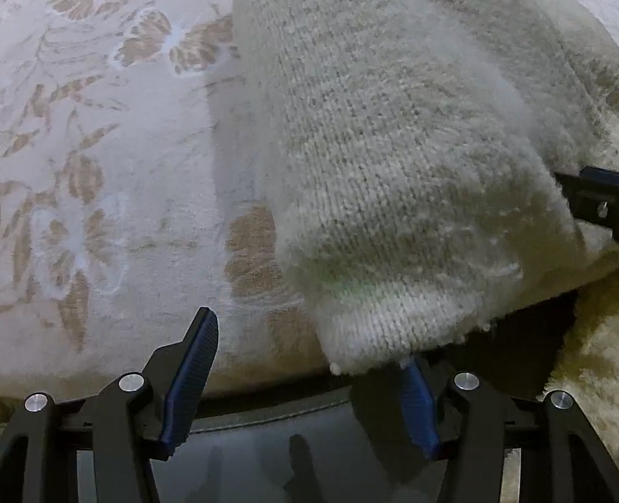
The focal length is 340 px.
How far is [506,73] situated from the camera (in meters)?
0.12

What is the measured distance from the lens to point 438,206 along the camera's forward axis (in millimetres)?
90

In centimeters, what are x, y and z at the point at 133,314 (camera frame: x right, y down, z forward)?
(-8.6, 3.2, 15.2)

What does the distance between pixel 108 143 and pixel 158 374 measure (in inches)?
6.34

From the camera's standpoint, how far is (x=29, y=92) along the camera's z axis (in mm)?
193

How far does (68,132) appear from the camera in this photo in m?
0.18

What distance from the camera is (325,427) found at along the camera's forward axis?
0.16 metres

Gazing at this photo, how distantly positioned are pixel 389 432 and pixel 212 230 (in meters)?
0.14

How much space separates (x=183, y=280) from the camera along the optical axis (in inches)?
6.23

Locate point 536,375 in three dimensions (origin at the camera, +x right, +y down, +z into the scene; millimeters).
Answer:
(141, 79, 169)

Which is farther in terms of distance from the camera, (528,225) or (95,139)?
(95,139)

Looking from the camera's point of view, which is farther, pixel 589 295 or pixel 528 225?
pixel 589 295

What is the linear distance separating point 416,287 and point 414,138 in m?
0.04

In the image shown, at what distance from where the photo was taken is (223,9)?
0.716 ft

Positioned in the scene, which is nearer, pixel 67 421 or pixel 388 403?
pixel 67 421

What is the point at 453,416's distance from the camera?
72 millimetres

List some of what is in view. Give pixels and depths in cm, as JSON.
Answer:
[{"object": "cream knitted sweater", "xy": [396, 145], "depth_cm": 9.2}, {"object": "pale flowered bed cover", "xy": [45, 145], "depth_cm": 17.5}]

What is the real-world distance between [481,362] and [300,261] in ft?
0.46
